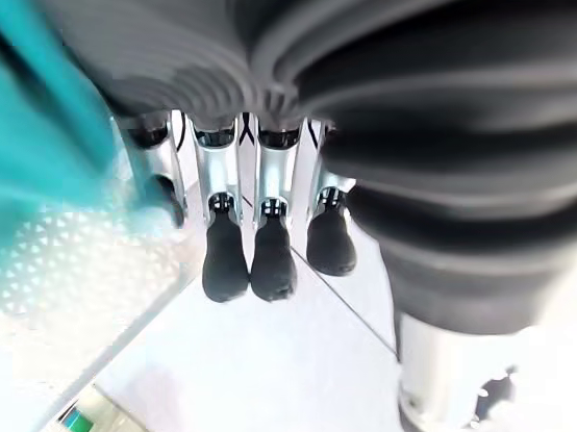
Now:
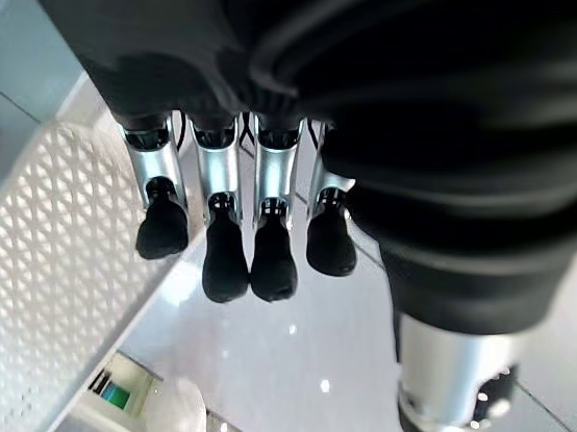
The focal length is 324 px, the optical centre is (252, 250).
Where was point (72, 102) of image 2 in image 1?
hidden
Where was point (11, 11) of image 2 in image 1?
hidden
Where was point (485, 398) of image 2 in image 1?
on the gripper
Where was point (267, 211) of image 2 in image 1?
on the gripper
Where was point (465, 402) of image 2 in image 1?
on the gripper
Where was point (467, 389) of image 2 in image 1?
on the gripper
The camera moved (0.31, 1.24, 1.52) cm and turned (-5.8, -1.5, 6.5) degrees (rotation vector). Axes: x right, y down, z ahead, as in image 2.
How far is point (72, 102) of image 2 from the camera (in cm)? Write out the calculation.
Match in image 1: hidden, so can't triangulate
Depth ~ 26.3 cm
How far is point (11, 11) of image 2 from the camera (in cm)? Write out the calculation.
Match in image 1: hidden, so can't triangulate
Depth ~ 24.4 cm
